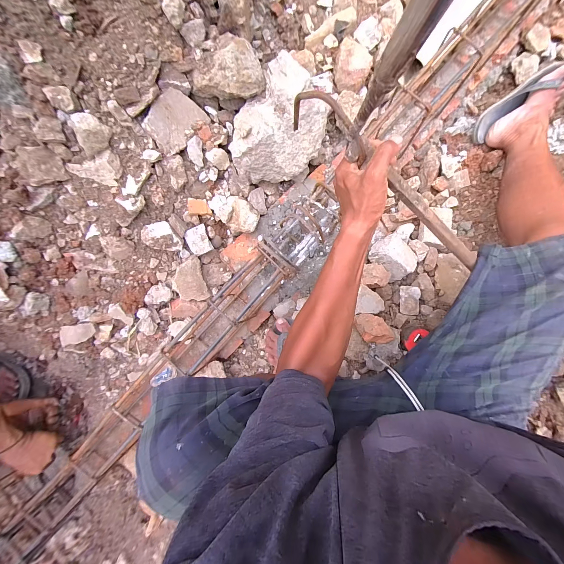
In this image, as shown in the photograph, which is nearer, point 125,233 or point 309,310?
point 309,310

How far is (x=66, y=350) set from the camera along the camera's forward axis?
657mm

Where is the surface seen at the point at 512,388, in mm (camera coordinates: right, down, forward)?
(374, 173, 414)

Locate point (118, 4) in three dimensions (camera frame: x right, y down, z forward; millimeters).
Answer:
(-323, -547, 502)

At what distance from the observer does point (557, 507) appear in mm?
158

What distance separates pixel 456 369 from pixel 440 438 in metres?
0.19

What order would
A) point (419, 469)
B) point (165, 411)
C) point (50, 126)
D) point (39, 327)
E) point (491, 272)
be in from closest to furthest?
point (419, 469) < point (165, 411) < point (491, 272) < point (50, 126) < point (39, 327)

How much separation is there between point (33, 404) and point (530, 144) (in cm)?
140.4

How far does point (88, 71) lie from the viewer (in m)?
0.51

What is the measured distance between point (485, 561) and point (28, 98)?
920 mm

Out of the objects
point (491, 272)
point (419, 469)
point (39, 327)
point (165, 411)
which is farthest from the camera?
point (39, 327)

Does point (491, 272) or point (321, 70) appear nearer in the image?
point (491, 272)

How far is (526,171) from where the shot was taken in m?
0.57

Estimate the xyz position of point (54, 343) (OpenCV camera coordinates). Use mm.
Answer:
(-574, 154, 642)

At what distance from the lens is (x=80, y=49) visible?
511 millimetres

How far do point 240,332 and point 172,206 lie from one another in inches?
15.15

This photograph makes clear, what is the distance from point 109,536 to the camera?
66.8 centimetres

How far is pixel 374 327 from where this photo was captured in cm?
60.2

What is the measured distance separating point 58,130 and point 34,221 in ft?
0.69

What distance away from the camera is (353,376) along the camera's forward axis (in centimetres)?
64.4

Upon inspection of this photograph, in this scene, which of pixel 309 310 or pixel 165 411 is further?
pixel 309 310

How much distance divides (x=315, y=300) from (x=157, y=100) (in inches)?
23.21

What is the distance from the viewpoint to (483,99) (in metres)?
0.74
